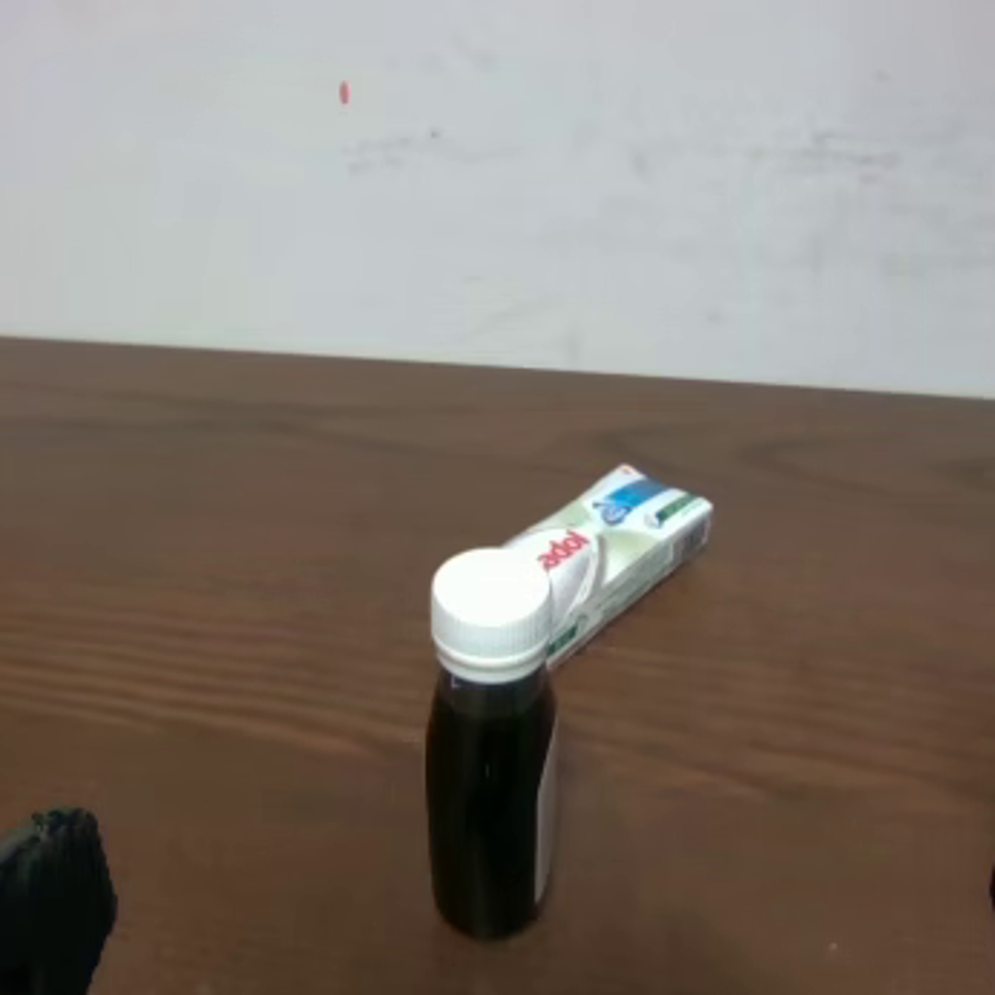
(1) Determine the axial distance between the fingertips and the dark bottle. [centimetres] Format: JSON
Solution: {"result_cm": 11.9}
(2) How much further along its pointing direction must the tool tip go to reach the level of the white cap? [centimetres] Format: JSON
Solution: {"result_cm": 12.2}
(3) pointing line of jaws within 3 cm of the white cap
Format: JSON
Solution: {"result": false}
